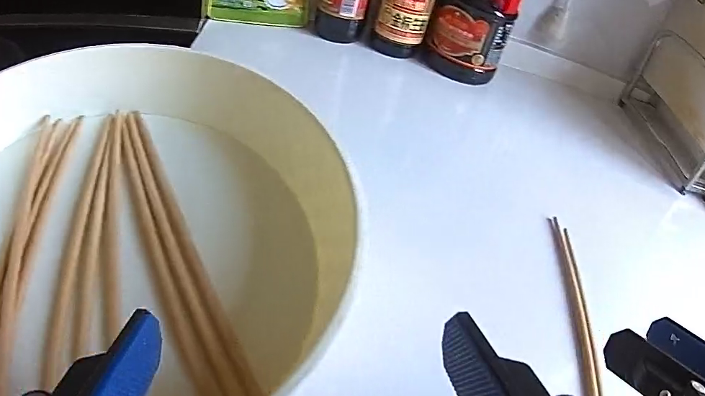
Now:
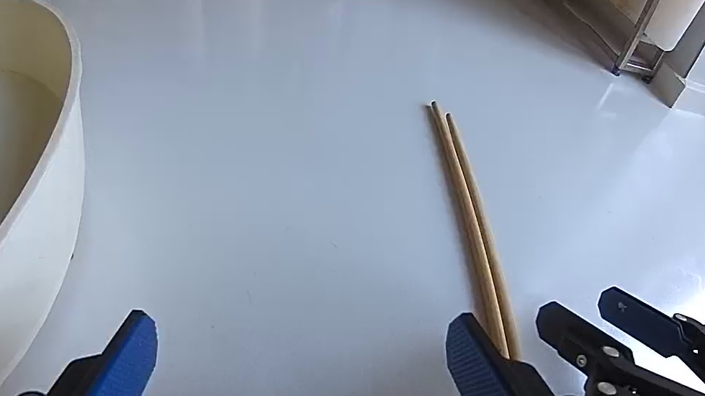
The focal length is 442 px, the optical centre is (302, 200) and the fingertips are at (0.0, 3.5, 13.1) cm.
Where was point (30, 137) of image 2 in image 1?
[256, 200]
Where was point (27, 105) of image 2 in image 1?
[239, 165]
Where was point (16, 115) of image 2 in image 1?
[233, 174]
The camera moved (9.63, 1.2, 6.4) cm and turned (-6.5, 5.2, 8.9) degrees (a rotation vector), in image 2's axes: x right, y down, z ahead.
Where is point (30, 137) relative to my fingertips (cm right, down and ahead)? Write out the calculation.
In image 1: (256, 200)
Lens distortion: too large to triangulate
Estimated depth ~ 21.5 cm
Right of the camera ~ -15.4 cm
Down from the camera ~ -3.6 cm
Offset = (right, down, depth) - fingertips = (-15.4, -3.6, 21.5) - (0.0, 3.5, 13.1) = (-15.4, -7.1, 8.4) cm
Would the fingertips close on that exact spot? no
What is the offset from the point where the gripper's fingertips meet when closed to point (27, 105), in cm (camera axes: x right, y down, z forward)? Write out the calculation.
In image 1: (239, 165)
Lens distortion: too large to triangulate
Estimated depth ~ 23.0 cm
Right of the camera ~ -17.0 cm
Down from the camera ~ -5.9 cm
Offset = (right, down, depth) - fingertips = (-17.0, -5.9, 23.0) - (0.0, 3.5, 13.1) = (-17.0, -9.4, 9.9) cm
Would the fingertips close on that exact spot? no
